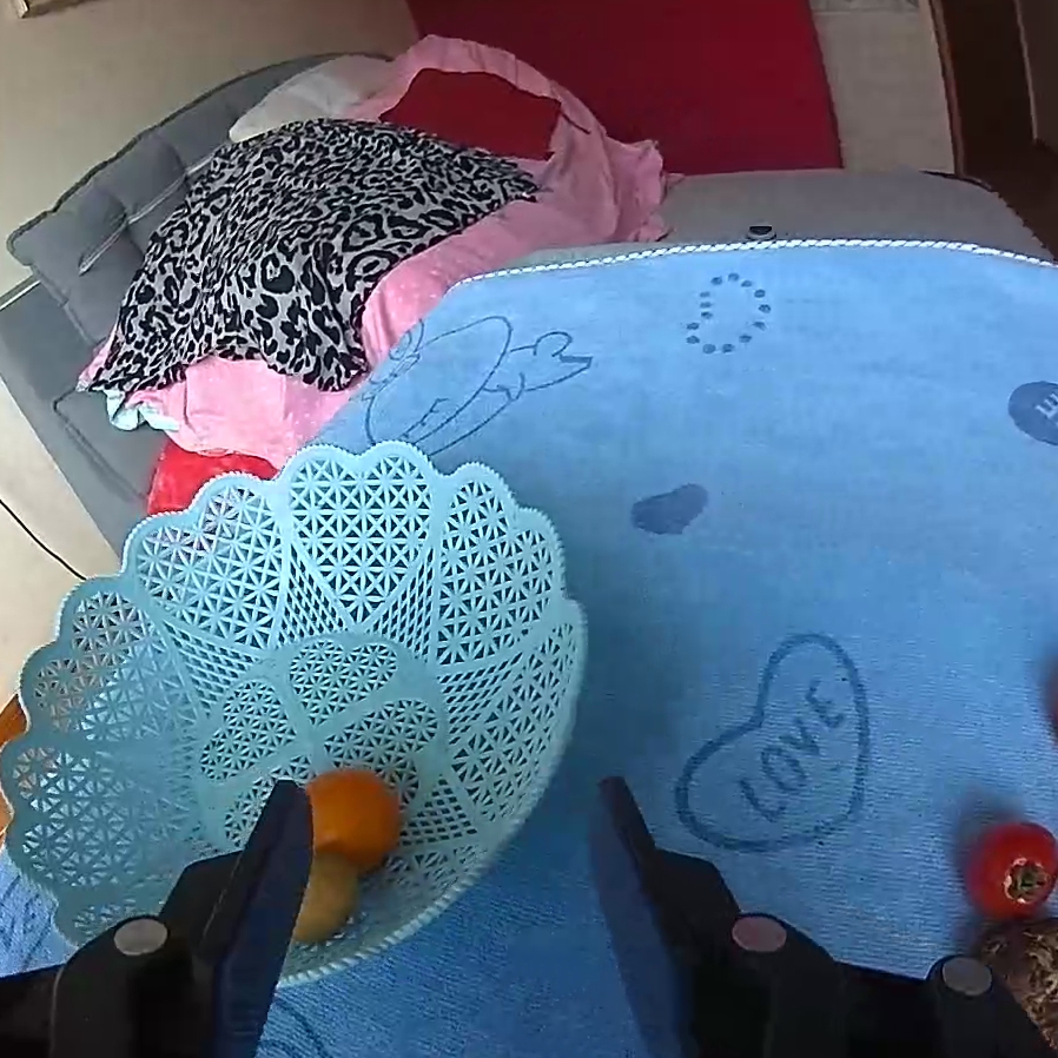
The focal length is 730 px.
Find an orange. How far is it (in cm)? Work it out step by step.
Pixel: (354, 809)
Opposite edges: (349, 767), (362, 874)
Apparent size = √((362 - 349)² + (874 - 767)²) = 108 px
True size ≈ 3.3 cm
Depth = focal length · true size / apparent size = 730 · 3.3 / 108 = 22.3 cm
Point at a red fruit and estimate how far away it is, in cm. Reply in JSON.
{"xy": [1016, 863], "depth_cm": 13.7}
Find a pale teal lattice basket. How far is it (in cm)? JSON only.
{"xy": [381, 613], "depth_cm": 30.1}
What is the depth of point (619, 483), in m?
0.321
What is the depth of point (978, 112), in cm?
233.7
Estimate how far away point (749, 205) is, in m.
1.728
